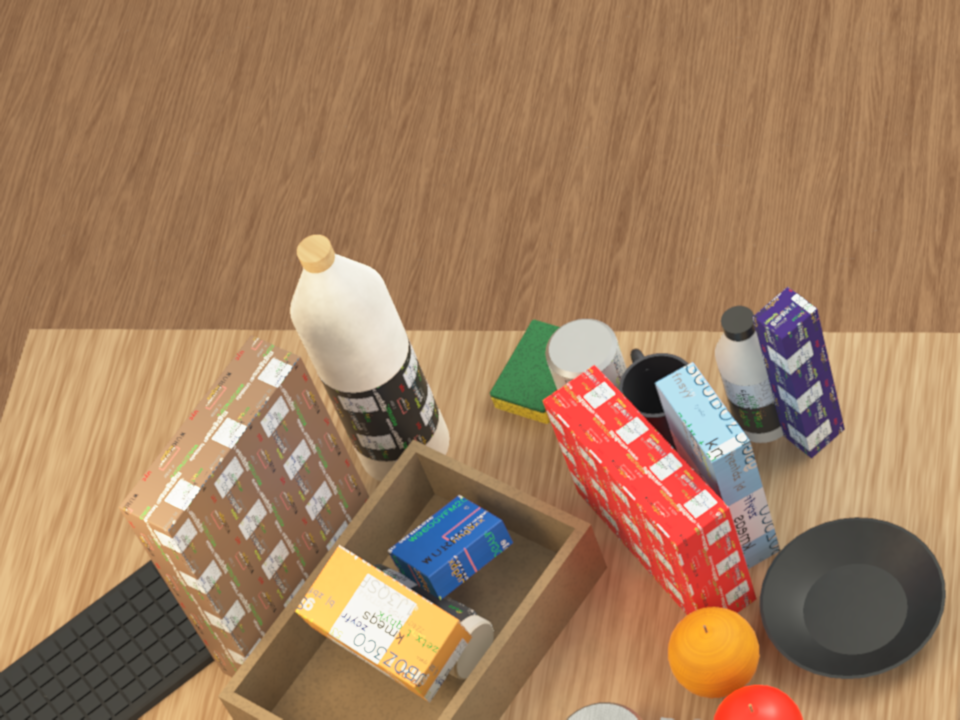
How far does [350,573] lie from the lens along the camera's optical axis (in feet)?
7.83

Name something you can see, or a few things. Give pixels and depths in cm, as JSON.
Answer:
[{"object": "bottle", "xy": [364, 358], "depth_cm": 245.5}, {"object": "box", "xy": [799, 371], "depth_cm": 242.3}]

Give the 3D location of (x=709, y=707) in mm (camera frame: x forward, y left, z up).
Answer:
(2402, -198, -300)

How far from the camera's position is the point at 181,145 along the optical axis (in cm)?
401.7

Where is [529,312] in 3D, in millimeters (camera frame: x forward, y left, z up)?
(3694, -66, 63)

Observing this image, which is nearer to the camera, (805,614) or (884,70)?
(805,614)

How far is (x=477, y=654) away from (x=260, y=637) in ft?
0.63

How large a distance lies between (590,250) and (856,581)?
1352 mm

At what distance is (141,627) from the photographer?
256.8cm

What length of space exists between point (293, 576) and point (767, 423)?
45.1 cm

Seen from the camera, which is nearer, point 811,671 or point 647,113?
point 811,671

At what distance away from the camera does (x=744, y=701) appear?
7.603 feet

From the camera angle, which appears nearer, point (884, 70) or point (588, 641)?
point (588, 641)

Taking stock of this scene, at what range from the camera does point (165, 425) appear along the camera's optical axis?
8.925ft

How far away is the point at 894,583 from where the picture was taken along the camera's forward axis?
2425 millimetres

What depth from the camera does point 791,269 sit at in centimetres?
363.4

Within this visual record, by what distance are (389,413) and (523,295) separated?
47.43 inches

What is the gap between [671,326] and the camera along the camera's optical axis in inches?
142.75
